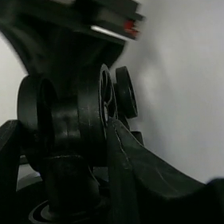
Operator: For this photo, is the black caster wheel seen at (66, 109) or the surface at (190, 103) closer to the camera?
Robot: black caster wheel seen at (66, 109)
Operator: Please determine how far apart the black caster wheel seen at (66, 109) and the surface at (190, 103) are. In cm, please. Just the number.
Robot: 21.5
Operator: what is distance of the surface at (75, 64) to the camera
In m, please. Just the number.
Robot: 0.187
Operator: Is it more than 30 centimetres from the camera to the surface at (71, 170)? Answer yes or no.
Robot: no
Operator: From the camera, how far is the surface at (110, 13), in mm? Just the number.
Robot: 174
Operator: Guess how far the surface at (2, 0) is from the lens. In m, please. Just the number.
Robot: 0.139
